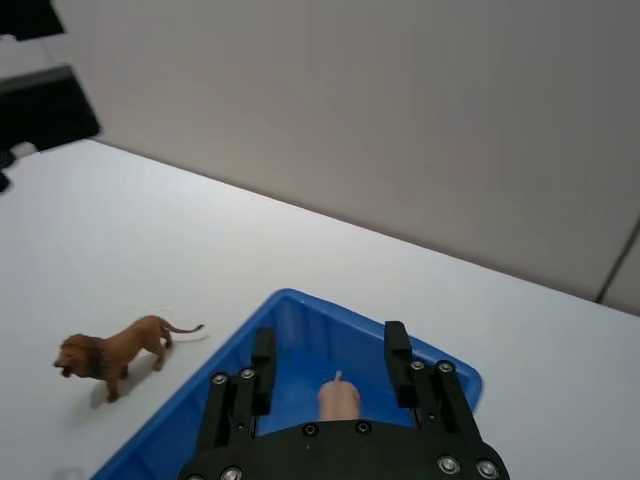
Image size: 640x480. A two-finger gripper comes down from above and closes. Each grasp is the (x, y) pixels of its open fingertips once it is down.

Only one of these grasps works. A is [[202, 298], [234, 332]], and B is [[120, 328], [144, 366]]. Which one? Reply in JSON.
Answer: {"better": "B", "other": "misses"}

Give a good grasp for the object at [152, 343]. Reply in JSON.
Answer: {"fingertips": [[117, 330], [137, 364]]}

